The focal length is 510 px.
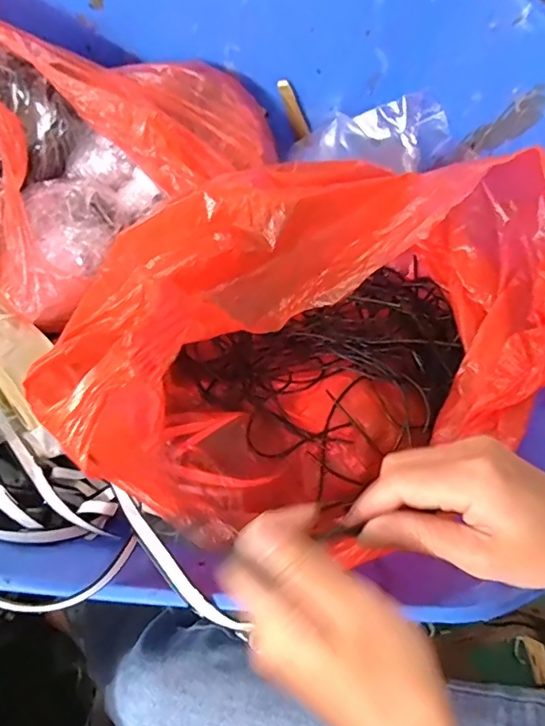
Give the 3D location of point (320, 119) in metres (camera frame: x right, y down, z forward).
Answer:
(0.050, -0.250, 0.547)

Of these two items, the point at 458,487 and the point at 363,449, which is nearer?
the point at 458,487

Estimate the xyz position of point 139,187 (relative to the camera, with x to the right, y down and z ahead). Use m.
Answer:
(-0.116, -0.152, 0.458)

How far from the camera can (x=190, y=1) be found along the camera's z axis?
0.48m

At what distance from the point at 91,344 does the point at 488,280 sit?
315 millimetres

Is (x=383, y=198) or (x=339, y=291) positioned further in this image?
(x=383, y=198)

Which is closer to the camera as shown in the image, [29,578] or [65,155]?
[29,578]

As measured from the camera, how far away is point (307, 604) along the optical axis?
20.4cm

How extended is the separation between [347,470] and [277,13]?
41.2cm

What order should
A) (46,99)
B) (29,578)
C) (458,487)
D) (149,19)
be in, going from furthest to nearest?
(149,19), (46,99), (29,578), (458,487)

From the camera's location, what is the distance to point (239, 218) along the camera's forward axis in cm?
39.8

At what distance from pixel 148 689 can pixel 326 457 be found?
21.8cm

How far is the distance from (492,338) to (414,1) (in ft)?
1.00

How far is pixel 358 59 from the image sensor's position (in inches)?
19.92

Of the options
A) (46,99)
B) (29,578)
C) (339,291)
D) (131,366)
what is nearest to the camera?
(131,366)

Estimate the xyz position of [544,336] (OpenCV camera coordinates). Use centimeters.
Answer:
(19.5, -1.8, 36.6)

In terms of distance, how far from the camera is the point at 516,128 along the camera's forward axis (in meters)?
0.46

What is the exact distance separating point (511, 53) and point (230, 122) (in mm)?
249

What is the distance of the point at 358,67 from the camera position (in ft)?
1.68

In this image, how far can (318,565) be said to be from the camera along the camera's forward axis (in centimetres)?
21.3

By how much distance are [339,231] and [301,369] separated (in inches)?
5.12

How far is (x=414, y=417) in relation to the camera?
457mm

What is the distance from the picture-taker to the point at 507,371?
0.38m
